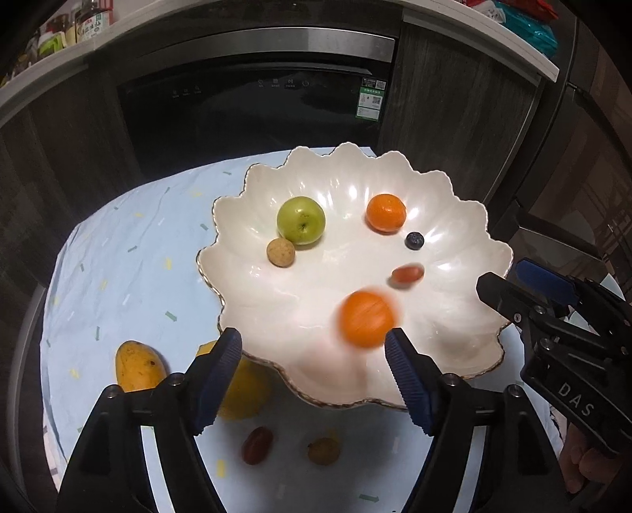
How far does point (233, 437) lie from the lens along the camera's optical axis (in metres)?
0.148

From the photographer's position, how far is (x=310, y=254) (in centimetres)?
24.6

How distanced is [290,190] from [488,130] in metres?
0.447

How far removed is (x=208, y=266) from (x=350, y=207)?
0.181 metres

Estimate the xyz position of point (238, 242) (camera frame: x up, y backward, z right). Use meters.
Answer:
(0.023, -0.210, -0.067)

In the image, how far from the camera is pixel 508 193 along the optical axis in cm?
42.0

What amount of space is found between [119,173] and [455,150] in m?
0.817

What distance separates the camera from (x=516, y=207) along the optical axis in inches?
15.81

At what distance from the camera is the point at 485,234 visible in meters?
0.211

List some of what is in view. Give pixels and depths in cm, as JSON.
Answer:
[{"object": "bowl", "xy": [454, 221], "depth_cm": 24.3}]

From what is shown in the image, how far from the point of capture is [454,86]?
0.294 meters

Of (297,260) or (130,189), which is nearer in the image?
(297,260)

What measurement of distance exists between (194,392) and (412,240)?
248 mm

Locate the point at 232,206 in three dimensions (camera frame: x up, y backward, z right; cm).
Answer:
(5.7, -21.1, -7.4)

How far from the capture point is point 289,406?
0.168 m

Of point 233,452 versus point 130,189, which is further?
point 130,189

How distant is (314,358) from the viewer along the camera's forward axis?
0.171 m

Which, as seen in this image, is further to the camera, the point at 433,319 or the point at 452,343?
the point at 433,319
